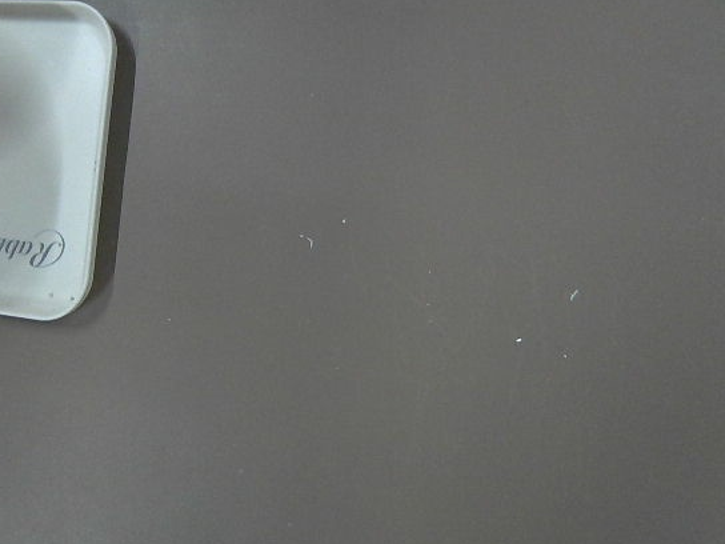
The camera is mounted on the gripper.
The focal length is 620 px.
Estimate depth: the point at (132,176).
roughly 42.3 cm
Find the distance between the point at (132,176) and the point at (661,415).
roughly 36.9 cm
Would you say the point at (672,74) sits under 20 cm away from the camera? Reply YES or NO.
NO
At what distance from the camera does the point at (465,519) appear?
roughly 38.4 cm
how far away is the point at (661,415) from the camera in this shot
roughly 36.6 cm
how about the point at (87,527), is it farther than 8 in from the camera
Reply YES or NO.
YES
